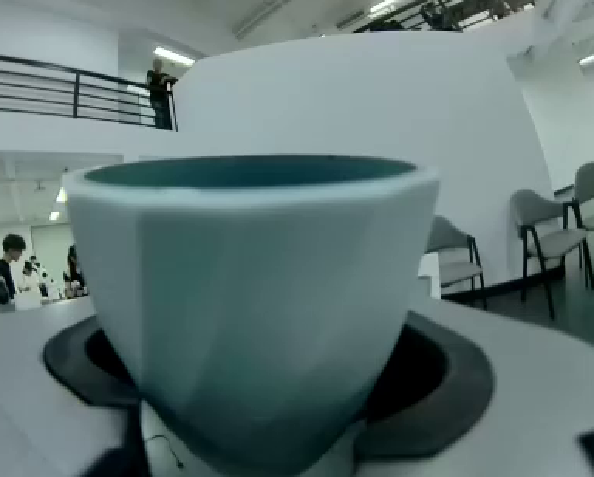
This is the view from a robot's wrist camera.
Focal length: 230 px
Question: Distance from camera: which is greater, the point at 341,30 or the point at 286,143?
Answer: the point at 341,30

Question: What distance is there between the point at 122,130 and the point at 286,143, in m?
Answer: 2.29 m

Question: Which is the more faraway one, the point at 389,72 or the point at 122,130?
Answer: the point at 122,130

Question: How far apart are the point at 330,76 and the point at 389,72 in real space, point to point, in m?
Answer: 0.55 m

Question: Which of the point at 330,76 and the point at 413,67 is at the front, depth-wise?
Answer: the point at 413,67

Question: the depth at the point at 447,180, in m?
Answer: 1.70 m

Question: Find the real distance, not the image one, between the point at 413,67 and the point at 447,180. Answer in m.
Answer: 0.97 m

